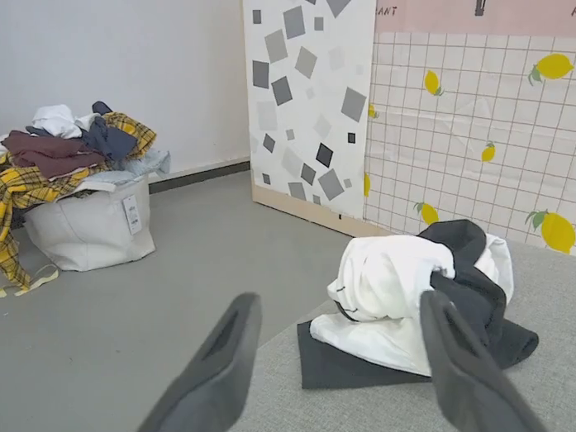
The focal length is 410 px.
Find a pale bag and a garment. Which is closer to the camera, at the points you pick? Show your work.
Pale bag: pixel (88, 230), depth ≈ 117.7 cm
Garment: pixel (59, 155), depth ≈ 103.9 cm
Compare the depths: 103.9 < 117.7
Closer to the camera: garment
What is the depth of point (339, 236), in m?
1.472
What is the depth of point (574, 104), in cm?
88.2
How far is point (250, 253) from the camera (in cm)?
136.6
